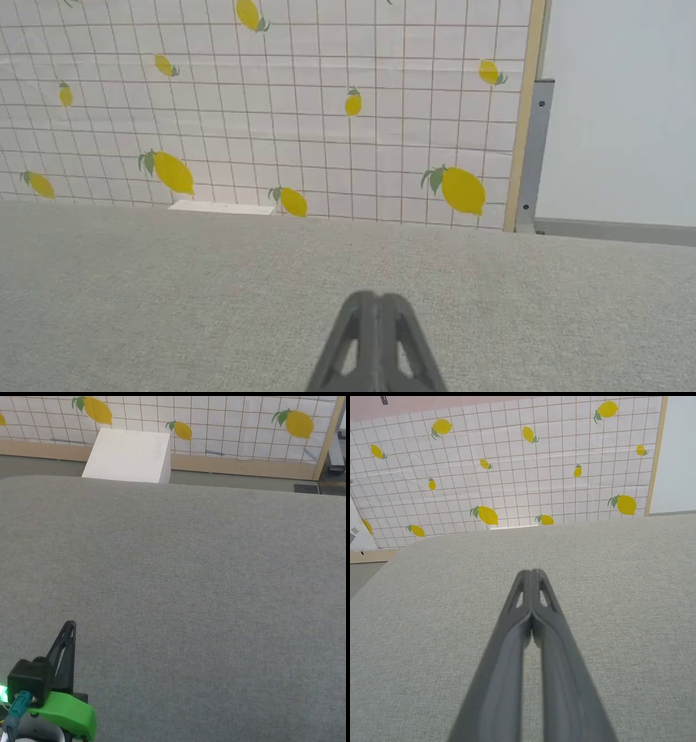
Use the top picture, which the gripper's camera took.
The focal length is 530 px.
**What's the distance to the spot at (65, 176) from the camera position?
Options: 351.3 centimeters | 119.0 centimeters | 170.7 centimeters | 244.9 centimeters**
119.0 centimeters

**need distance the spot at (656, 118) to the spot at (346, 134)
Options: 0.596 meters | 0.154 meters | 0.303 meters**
0.596 meters

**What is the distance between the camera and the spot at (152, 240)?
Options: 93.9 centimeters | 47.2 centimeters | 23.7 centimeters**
47.2 centimeters

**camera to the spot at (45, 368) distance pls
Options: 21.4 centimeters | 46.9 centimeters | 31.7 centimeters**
31.7 centimeters

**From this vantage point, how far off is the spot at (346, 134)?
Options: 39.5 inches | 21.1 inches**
39.5 inches

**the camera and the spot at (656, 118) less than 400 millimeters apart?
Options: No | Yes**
No

